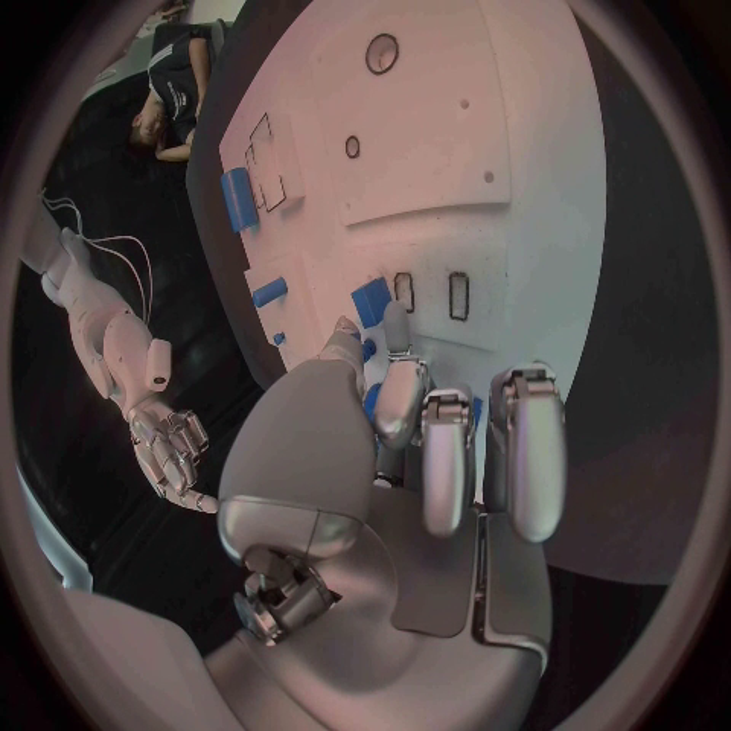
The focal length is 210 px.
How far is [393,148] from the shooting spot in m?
0.091

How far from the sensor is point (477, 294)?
4.16 inches

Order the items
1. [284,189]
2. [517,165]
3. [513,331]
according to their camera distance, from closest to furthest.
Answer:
[517,165] → [513,331] → [284,189]

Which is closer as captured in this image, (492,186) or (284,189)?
(492,186)

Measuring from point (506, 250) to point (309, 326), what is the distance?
0.658 feet

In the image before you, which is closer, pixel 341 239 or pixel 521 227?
pixel 521 227

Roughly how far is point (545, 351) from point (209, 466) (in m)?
1.160

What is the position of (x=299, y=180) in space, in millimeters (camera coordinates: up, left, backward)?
(129, 60, -146)

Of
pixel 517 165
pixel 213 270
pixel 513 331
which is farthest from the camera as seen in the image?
pixel 213 270

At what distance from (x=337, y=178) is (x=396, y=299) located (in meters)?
0.082

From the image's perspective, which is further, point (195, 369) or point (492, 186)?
point (195, 369)

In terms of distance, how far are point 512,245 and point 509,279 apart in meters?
0.015

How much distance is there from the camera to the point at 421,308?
0.440 ft

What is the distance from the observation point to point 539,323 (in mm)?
92

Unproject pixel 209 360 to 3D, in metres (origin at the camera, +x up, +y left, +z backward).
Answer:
(0.032, 0.972, -1.044)

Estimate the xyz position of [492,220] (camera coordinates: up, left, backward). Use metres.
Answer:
(0.061, -0.064, -0.085)

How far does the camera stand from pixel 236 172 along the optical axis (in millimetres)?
169

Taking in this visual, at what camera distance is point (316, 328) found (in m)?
0.235

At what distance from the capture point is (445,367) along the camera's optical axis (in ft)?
0.499

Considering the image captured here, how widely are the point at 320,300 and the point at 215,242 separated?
38.7cm

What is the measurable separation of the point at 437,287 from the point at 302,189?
135 millimetres

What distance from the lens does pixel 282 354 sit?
33.8 cm

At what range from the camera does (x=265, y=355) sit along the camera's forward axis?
450mm
